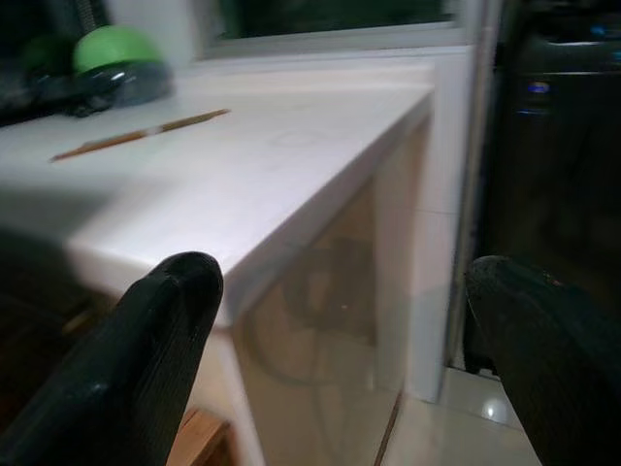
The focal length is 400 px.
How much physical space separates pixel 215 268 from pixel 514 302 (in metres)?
0.070

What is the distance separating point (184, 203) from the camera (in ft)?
1.076

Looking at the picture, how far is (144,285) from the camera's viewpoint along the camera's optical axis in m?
0.080

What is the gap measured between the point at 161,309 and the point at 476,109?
2.405 ft

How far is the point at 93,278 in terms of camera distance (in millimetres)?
285

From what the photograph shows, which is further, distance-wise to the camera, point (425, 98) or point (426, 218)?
point (426, 218)

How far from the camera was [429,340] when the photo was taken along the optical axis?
0.879 metres

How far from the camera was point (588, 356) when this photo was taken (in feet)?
0.200

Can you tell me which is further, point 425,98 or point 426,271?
point 426,271

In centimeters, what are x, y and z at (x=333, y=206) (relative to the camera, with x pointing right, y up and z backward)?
(1.7, 2.4, -34.3)

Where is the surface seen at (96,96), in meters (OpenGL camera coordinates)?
(-0.421, 0.266, -0.760)

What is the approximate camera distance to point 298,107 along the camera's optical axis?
0.599 metres

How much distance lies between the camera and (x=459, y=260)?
82.8cm

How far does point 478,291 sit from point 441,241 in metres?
0.681

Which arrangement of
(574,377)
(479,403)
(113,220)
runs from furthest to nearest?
1. (479,403)
2. (113,220)
3. (574,377)

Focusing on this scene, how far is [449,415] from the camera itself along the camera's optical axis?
893 mm

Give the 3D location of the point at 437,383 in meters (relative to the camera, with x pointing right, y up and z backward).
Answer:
(0.292, -0.356, -0.932)

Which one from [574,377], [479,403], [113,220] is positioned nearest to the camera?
[574,377]

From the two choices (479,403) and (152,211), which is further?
(479,403)

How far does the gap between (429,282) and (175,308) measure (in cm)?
77.9

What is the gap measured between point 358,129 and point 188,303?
40.8cm

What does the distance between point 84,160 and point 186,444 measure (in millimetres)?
342

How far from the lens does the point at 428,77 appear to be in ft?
2.014
